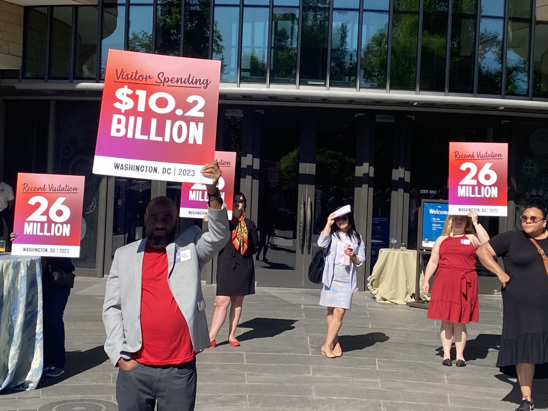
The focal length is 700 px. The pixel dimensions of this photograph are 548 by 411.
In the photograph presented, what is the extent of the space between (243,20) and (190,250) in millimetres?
9893

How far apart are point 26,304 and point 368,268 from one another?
8.26 m

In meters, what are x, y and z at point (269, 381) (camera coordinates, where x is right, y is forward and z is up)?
(-0.04, 6.98, -1.77)

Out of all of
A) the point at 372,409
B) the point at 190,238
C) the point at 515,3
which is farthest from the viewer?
the point at 515,3

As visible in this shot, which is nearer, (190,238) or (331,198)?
(190,238)

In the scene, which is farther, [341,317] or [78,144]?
[78,144]

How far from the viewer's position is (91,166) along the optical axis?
13992 millimetres

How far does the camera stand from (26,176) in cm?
698

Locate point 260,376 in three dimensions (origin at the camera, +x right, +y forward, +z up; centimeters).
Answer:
(-14, 717, -176)

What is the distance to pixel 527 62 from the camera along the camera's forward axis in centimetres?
1314

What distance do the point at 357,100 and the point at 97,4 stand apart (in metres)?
5.40

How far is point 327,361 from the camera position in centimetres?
791

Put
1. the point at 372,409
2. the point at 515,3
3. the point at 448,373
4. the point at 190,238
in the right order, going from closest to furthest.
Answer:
1. the point at 190,238
2. the point at 372,409
3. the point at 448,373
4. the point at 515,3

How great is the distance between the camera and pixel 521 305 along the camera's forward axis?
635 cm

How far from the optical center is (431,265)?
330 inches

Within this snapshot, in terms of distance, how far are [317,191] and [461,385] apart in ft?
22.4

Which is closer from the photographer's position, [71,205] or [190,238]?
[190,238]

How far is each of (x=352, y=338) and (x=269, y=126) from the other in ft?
18.3

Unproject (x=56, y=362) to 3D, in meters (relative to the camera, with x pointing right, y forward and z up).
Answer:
(-2.17, 6.92, -1.57)

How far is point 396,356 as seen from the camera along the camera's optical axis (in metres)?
8.30

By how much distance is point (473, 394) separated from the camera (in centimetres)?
686

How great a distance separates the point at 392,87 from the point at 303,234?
326cm

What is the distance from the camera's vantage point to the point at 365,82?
43.0 feet
